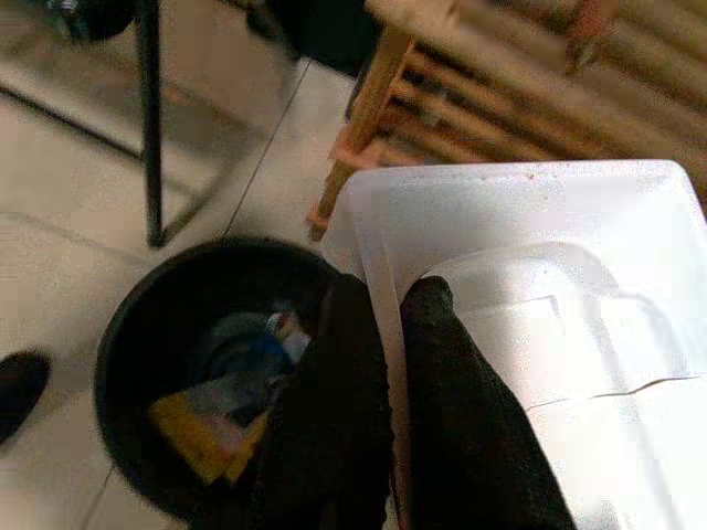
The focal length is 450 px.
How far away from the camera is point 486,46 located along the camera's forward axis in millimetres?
277

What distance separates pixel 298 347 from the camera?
1.957 feet

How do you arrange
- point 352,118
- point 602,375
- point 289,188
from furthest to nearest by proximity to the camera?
point 289,188 → point 352,118 → point 602,375

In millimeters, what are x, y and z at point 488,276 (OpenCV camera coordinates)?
(36, 4, 115)

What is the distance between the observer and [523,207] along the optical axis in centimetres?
10.8

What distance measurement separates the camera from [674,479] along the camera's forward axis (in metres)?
0.10

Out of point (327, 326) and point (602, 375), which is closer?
point (327, 326)

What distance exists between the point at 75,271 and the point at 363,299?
678 millimetres

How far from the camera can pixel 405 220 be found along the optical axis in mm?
98

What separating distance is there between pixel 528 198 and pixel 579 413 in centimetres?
5.5

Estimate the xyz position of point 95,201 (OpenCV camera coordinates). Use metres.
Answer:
(-0.382, -0.089, 0.659)

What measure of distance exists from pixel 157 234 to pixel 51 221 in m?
0.16

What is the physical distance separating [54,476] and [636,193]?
0.69 metres

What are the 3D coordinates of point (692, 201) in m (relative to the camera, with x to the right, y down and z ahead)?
(0.089, -0.016, 0.114)

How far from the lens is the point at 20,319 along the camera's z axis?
0.59 m

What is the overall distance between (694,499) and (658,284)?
5.3 cm

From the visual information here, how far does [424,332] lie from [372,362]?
11mm

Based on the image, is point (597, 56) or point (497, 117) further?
point (497, 117)

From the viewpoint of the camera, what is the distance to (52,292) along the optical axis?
0.61m

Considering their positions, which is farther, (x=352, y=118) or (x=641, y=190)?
(x=352, y=118)

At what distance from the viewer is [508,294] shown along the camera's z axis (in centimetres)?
11.6

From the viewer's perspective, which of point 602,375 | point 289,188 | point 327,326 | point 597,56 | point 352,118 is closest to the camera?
point 327,326

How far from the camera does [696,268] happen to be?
0.12m
